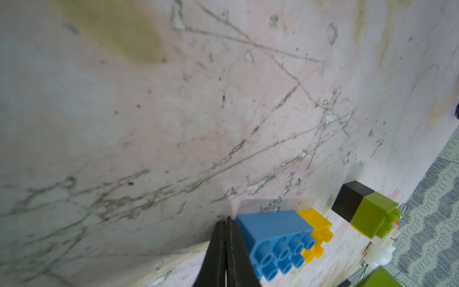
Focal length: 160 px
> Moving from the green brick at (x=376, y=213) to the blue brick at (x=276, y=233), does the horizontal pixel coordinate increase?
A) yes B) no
B)
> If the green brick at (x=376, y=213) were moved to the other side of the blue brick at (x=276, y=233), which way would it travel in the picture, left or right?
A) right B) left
B)
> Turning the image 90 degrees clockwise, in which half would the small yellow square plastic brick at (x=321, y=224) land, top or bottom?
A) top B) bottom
B)
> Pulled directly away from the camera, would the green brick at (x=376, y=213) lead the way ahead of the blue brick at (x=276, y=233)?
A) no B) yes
B)
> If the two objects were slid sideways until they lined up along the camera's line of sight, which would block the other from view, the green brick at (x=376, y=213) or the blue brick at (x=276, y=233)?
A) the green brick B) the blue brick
B)
